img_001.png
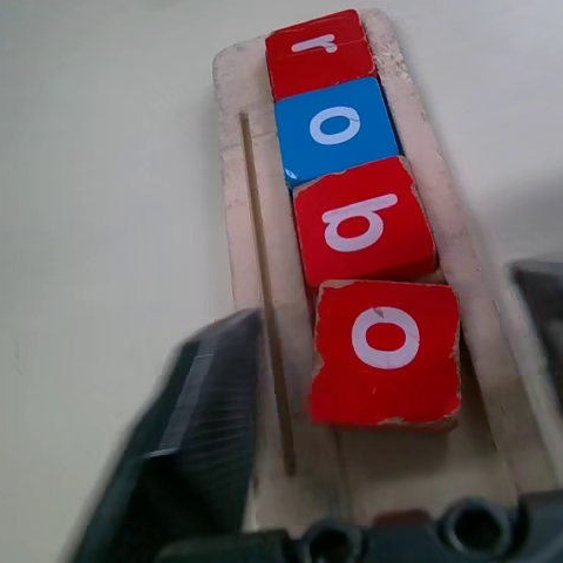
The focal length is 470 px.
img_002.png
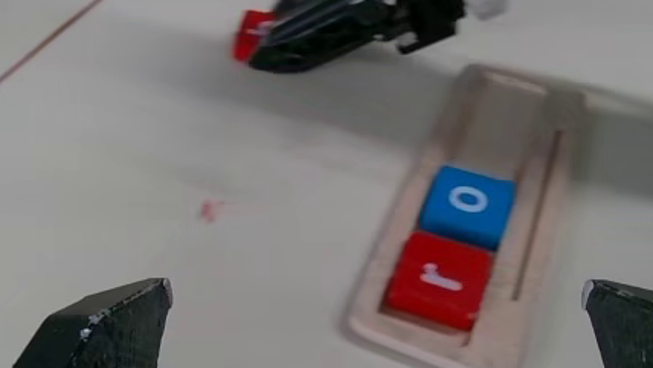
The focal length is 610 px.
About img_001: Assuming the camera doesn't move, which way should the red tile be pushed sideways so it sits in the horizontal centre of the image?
Left
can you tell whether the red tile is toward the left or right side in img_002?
Right
